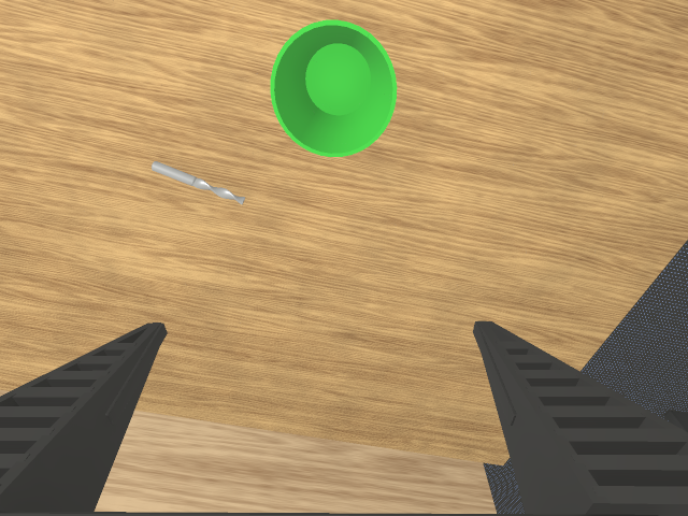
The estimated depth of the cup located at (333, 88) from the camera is 33.5 cm.
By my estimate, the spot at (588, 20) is 30.4 cm from the camera.
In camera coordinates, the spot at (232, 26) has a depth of 31.5 cm.
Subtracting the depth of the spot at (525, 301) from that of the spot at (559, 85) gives -13.1 cm.
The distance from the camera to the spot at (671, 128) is 34.7 cm.
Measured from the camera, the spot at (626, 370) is 143.0 cm away.
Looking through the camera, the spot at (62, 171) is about 39.1 cm away.
